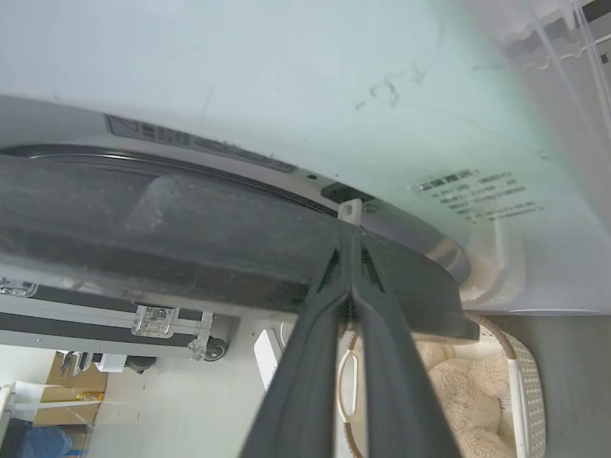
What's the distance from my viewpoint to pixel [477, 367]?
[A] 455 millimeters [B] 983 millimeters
[A] 455 millimeters
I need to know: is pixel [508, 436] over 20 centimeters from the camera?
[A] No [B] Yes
[B] Yes
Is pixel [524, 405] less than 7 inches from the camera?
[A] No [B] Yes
[A] No
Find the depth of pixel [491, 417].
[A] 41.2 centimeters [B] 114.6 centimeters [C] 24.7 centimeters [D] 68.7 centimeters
[A] 41.2 centimeters
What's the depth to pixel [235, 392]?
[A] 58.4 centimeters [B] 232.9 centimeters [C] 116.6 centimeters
[C] 116.6 centimeters
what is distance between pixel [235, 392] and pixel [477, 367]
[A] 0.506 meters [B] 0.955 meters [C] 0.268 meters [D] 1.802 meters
[B] 0.955 meters
